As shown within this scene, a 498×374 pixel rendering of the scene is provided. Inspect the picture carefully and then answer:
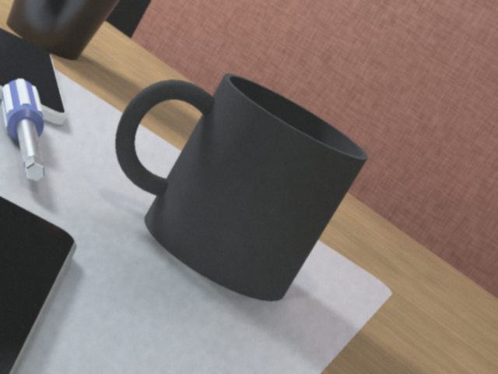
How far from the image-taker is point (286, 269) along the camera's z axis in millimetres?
538

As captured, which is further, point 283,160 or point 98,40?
point 98,40

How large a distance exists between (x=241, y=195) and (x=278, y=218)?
2.1 cm

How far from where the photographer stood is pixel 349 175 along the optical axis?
1.739ft

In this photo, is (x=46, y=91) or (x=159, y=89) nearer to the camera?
(x=159, y=89)

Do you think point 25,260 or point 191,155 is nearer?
point 25,260

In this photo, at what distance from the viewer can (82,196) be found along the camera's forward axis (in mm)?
536

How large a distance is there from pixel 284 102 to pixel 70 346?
0.792 feet

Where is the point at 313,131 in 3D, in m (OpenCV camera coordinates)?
(0.035, -0.030, 0.584)

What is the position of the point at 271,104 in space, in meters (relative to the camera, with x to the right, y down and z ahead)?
(0.012, -0.045, 0.583)

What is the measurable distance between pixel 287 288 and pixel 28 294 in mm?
199

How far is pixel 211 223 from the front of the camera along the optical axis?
520 mm

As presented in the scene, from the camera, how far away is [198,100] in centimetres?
52.9

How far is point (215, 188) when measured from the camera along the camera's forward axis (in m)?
0.52

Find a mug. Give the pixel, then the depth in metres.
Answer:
(242, 183), 0.514 metres

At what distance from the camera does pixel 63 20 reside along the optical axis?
78.4 cm

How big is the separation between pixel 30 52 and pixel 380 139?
36.7 cm

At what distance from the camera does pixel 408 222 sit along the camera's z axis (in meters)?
0.95
